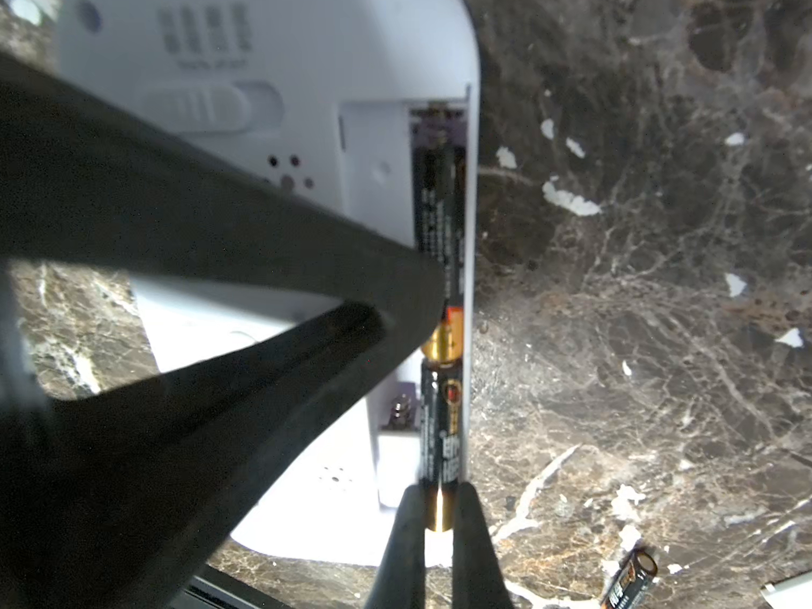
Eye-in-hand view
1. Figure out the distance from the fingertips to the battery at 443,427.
2.3 cm
